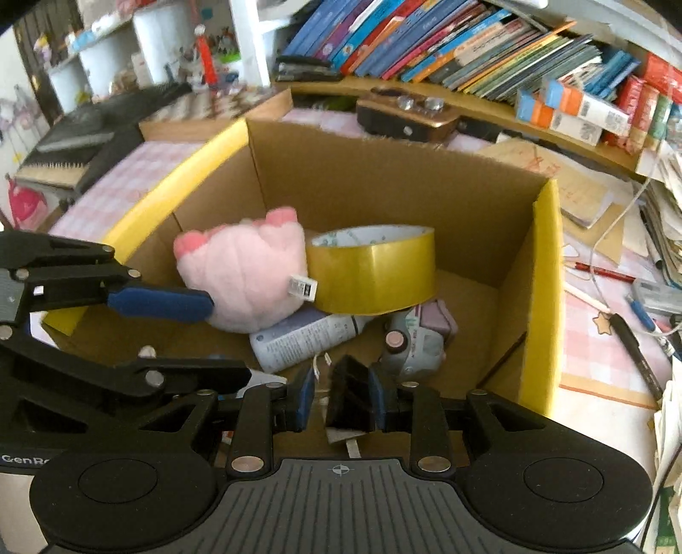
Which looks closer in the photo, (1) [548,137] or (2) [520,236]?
(2) [520,236]

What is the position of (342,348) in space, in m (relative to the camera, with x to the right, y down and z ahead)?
(0.000, 0.039, 0.228)

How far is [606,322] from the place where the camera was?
0.730ft

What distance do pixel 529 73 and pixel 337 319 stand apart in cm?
49.6

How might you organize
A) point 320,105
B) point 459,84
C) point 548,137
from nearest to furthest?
point 548,137 < point 459,84 < point 320,105

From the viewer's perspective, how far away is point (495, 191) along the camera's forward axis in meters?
0.183

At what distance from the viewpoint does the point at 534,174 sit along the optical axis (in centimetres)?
16.2

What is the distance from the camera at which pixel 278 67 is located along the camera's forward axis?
19.03 inches

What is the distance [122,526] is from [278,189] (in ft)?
0.891

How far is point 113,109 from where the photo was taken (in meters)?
0.579

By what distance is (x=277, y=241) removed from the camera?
0.596 ft

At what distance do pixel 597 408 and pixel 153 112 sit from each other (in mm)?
829

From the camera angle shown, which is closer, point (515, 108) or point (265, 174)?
point (265, 174)

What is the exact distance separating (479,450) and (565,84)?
0.536 m

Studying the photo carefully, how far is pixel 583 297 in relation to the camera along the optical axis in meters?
0.240

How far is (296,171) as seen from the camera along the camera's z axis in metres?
0.242

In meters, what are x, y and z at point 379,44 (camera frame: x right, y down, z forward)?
(0.063, -0.429, 0.420)
